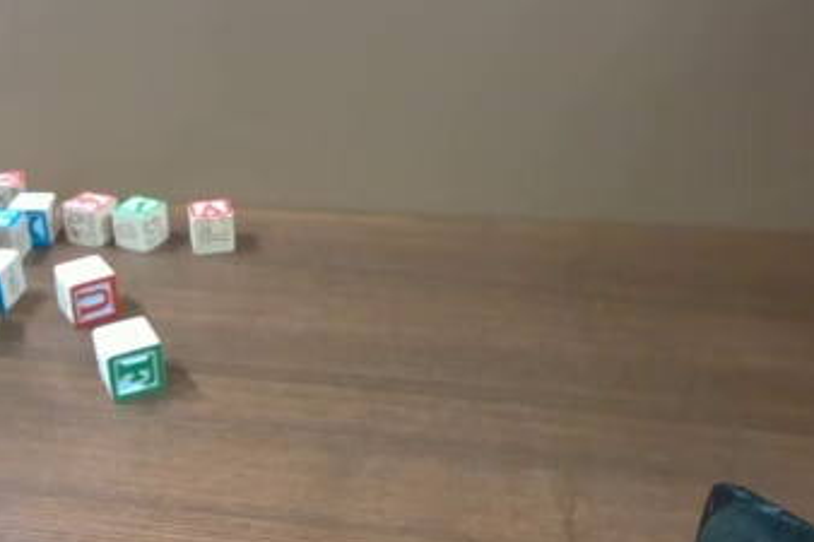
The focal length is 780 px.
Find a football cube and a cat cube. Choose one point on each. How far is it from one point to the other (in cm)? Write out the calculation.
Football cube: pixel (83, 275), depth ≈ 47.9 cm
Cat cube: pixel (131, 367), depth ≈ 41.1 cm
Gap in the image plane ≈ 6.4 cm
Depth gap = 47.9 - 41.1 = 6.8 cm
Straight-line distance = √(gap in the image plane² + depth gap²) = √(6.4² + 6.8²) = 9.3 cm
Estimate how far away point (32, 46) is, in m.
0.611
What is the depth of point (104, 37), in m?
0.601
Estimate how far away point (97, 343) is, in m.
0.414
